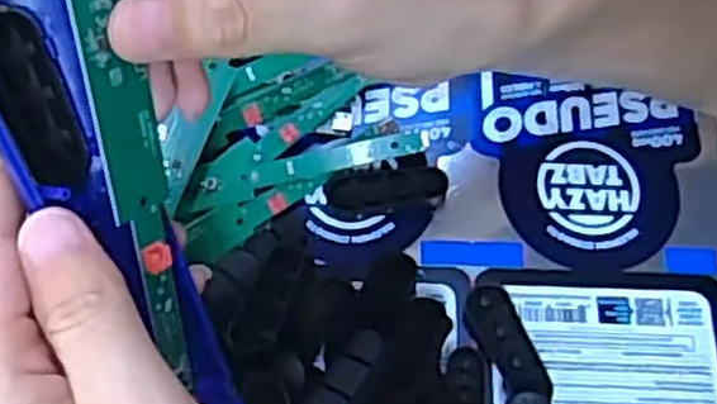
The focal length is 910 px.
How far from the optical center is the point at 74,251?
0.732 feet

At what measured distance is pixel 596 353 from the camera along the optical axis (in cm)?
35.7

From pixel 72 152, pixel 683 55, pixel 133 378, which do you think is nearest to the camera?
pixel 133 378

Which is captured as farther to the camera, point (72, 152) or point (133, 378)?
point (72, 152)

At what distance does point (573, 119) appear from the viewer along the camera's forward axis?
391mm

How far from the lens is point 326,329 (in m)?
0.347

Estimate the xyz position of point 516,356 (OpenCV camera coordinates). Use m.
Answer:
(0.058, 0.057, 0.348)

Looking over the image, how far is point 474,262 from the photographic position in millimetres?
368

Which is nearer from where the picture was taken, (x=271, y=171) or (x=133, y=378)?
(x=133, y=378)

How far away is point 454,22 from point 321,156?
0.141m

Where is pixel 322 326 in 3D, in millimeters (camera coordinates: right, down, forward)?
(-14, 47, 348)

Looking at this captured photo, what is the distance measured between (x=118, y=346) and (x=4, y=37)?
9.1cm

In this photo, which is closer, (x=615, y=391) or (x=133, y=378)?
(x=133, y=378)

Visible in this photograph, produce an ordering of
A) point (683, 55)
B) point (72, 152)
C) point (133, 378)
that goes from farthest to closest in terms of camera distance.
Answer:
point (683, 55) → point (72, 152) → point (133, 378)

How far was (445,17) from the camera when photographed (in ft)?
0.787

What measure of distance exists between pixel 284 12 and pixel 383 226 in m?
0.161

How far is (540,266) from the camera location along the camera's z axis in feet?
1.205

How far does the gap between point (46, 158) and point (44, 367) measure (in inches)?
2.31

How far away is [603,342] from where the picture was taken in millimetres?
358

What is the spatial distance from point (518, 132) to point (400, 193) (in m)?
0.058

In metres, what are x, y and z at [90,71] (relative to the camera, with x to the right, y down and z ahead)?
(-0.066, -0.032, 0.221)

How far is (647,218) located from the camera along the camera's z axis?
376 mm
